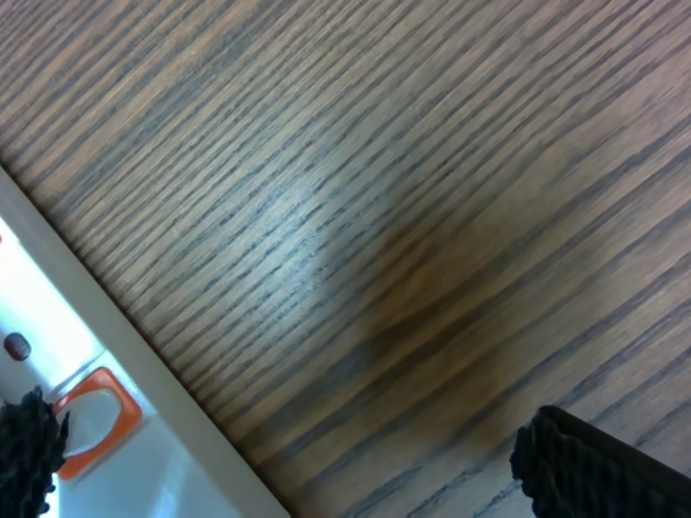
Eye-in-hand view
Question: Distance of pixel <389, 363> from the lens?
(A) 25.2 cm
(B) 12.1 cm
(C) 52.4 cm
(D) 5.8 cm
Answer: B

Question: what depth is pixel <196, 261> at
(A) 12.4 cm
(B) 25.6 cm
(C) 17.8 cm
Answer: A

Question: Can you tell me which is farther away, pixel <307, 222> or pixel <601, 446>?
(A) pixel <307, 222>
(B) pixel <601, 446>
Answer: A

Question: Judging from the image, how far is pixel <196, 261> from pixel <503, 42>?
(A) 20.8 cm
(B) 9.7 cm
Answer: B

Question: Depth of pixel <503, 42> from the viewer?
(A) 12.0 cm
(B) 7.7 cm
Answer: A

